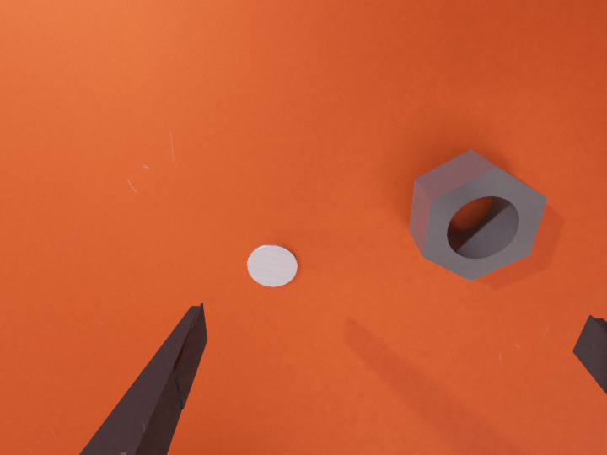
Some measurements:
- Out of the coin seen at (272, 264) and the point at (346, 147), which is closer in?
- the point at (346, 147)
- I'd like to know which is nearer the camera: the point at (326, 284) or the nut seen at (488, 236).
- the nut seen at (488, 236)
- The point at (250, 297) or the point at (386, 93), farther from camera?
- the point at (250, 297)
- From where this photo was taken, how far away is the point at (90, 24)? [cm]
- 11.9 cm
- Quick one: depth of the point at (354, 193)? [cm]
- 14.7 cm
